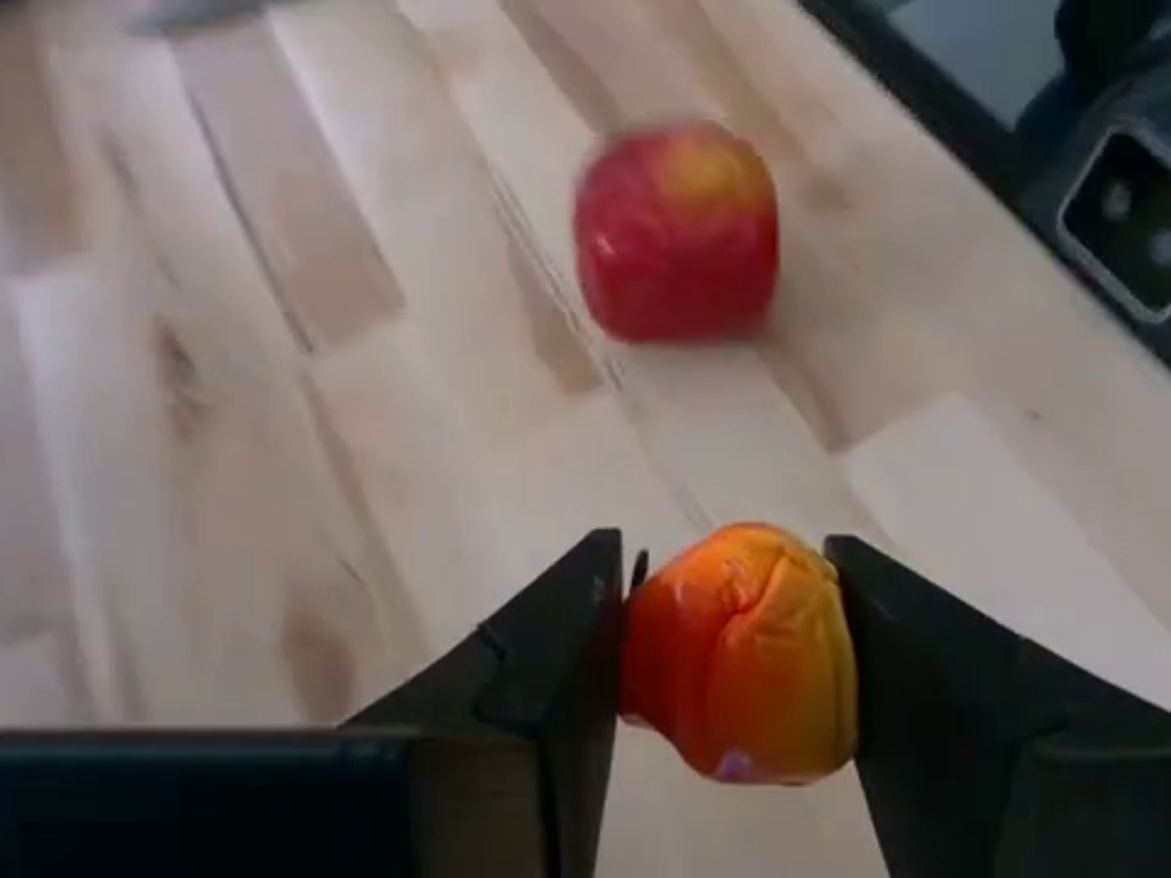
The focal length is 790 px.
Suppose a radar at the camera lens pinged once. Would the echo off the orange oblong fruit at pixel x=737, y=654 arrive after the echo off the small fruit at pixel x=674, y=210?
no
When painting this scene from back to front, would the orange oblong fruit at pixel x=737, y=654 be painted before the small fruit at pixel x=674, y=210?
no
